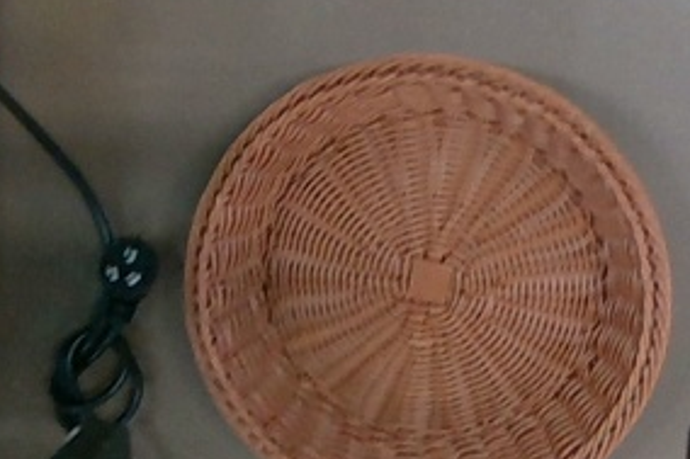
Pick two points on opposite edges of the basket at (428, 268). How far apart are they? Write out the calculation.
Physical span: about 28.8 cm
Edges: (188, 291), (669, 291)
Apparent span = 669 - 188 = 481 px
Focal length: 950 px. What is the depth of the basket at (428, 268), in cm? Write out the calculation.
Distance = focal length * physical span / apparent span = 950 * 28.8 / 481 = 56.9 cm
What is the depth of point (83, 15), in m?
0.61
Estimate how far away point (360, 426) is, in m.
0.61
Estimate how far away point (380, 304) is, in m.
0.61
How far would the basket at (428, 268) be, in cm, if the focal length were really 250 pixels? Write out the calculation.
Distance = focal length * physical span / apparent span = 250 * 28.8 / 481 = 15.0 cm
